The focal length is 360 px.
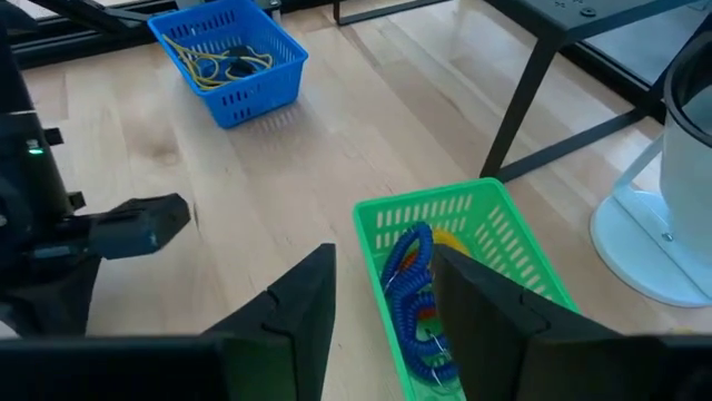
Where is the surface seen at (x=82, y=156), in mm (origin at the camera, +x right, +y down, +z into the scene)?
(-261, -40, 345)

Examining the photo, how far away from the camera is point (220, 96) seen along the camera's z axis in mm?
330

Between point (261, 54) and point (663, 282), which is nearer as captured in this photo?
point (663, 282)

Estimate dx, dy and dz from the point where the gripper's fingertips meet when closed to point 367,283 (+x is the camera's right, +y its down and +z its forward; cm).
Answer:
(0.0, 4.7, 17.0)

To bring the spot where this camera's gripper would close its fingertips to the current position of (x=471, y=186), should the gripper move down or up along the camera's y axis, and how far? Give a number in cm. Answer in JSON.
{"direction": "up", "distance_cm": 2.7}

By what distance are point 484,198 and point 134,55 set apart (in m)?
0.443

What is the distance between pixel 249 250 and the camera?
0.958 ft

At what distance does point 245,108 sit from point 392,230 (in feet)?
0.648

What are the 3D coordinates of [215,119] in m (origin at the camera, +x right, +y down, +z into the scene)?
(-0.137, -0.077, 0.355)

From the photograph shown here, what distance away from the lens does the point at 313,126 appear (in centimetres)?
37.8

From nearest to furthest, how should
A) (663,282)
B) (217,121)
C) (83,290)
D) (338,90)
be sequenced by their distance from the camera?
(83,290), (663,282), (217,121), (338,90)

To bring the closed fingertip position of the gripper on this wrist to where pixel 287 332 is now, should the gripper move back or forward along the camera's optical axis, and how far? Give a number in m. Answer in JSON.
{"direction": "back", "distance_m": 0.052}

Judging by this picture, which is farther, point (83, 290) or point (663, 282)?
point (663, 282)

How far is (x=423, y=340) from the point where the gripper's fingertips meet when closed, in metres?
0.160

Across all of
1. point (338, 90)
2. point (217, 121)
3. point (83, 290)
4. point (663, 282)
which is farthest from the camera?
point (338, 90)

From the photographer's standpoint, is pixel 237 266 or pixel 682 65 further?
pixel 237 266

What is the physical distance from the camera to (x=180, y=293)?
26.9 cm

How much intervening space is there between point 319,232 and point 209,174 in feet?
0.399

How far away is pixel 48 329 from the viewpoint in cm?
20.7

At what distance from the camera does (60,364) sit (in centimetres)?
3.4

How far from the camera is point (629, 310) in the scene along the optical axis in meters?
0.271

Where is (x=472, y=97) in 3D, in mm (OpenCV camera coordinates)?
(135, -116, 414)

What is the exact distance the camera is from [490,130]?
0.383 m

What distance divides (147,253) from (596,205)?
1.191 ft

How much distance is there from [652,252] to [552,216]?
7.6 centimetres

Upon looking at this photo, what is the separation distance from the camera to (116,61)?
43.3cm

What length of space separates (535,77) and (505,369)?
0.228m
